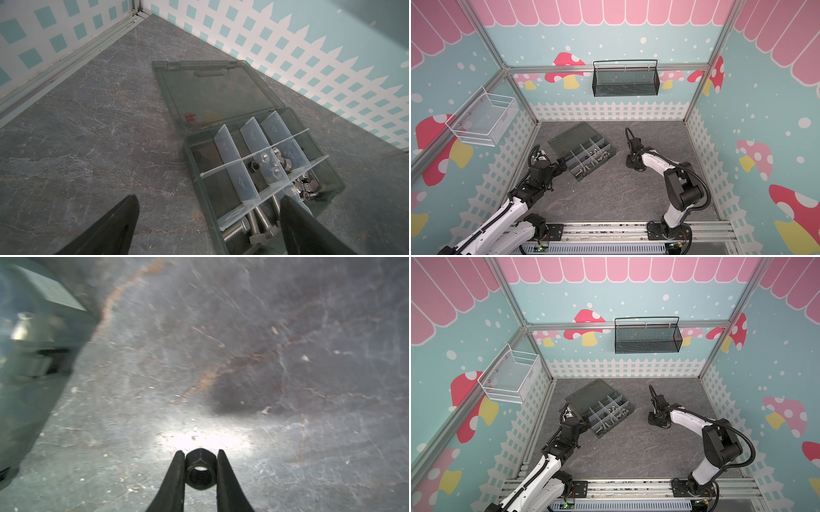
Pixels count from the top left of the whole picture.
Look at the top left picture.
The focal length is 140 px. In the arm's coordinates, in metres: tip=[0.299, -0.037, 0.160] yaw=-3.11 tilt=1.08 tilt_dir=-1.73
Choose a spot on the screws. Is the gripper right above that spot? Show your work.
Screws: at (255, 220)
Going straight down, the gripper lands at: (171, 215)
Gap right in the picture ~ 0.132 m
Gap up in the picture ~ -0.008 m
Picture right, in the arm's axes = (cos(yaw), sin(yaw)) = (cos(-3.11), sin(-3.11)) = (-1.000, -0.032)
Picture up, in the arm's axes = (-sin(yaw), cos(yaw)) = (0.032, -1.000)
Move = gap right * picture right + gap up * picture up = 0.132 * (-1.000, -0.032) + (-0.008) * (0.032, -1.000) = (-0.132, 0.004) m
New position = tip + move = (0.299, -0.037) + (-0.132, 0.004) = (0.167, -0.033) m
Length of the move = sqrt((-0.132)**2 + 0.004**2) = 0.132 m
Lined up (within 0.02 m)? 0.132 >= 0.02, so no
